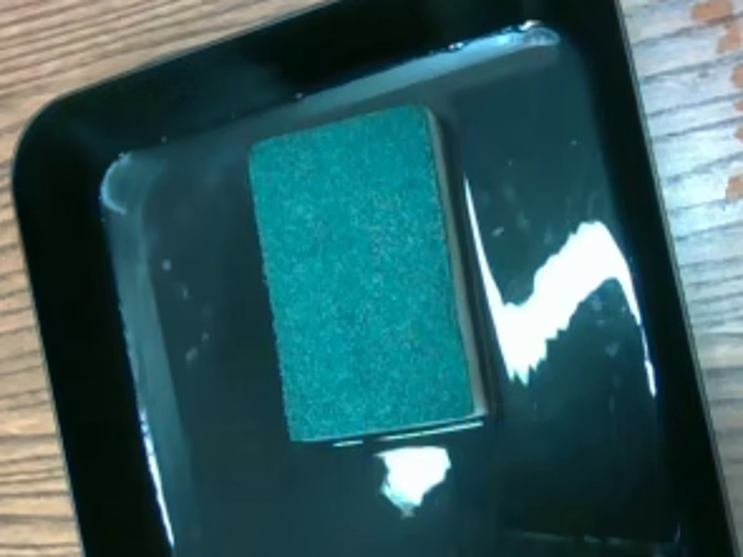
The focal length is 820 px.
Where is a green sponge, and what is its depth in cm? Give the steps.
Location: (348, 187)
Edges: (335, 123), (387, 431)
Apparent span = sqrt((387 - 335)^2 + (431 - 123)^2) = 312 px
True span: about 9.0 cm
Distance from the camera = focal length * true span / apparent span = 820 * 9.0 / 312 = 23.7 cm
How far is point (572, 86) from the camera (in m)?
0.246
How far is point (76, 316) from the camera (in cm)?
27.2
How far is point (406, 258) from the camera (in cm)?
23.2
